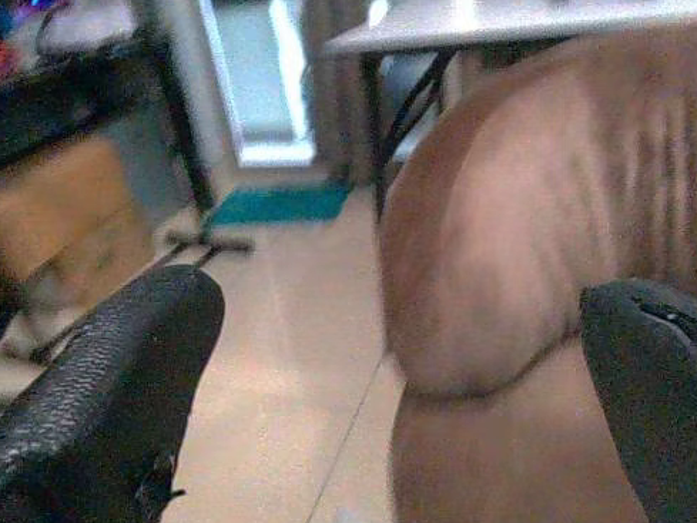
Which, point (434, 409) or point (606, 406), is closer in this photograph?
point (606, 406)

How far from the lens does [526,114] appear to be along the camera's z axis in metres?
0.680

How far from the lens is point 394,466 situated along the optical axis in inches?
26.25

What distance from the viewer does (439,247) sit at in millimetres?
612

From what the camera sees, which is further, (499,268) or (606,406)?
(499,268)

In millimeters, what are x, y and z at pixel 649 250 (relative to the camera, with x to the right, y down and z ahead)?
(371, -14, 700)

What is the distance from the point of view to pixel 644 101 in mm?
684

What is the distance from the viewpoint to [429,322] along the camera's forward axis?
2.038 ft

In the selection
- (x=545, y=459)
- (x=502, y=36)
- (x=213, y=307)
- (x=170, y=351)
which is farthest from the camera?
(x=502, y=36)

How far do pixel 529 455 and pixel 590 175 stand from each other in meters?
0.334

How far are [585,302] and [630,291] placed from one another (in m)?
0.011

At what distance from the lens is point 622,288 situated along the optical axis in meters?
0.087

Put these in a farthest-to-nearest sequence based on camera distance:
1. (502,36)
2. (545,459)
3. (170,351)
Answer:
(502,36), (545,459), (170,351)

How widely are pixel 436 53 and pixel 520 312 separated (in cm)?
47.8

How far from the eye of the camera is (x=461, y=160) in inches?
25.42

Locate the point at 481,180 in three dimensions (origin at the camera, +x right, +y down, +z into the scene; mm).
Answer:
(149, -90, 640)

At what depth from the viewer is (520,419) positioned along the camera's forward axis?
63.8cm

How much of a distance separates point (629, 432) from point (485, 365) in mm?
587

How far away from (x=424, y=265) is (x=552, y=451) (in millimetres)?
232

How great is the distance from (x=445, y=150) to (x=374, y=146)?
412 mm

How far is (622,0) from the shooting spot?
0.939 meters

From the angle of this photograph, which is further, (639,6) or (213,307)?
(639,6)

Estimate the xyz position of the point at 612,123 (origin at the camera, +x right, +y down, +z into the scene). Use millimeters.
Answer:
(320, -167, 687)
